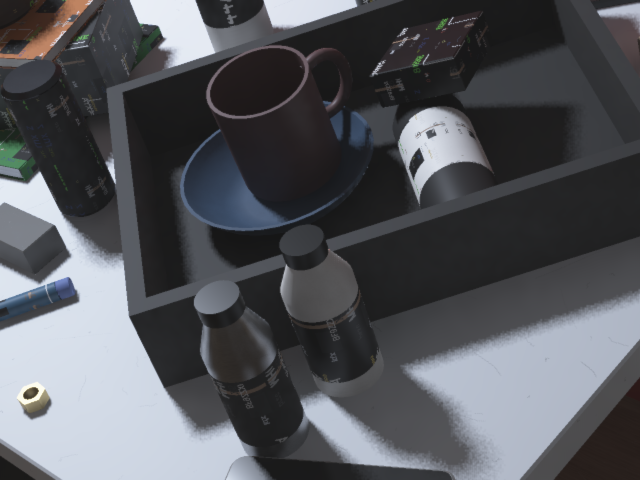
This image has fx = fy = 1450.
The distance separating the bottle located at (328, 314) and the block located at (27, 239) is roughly 0.349 m.
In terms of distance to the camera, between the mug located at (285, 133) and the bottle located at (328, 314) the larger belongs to the mug.
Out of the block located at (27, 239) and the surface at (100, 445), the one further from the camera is the block located at (27, 239).
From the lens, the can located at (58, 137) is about 1.187 m away.
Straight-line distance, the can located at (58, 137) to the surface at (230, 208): 0.152 m.
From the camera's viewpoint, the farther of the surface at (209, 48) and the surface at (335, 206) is the surface at (209, 48).
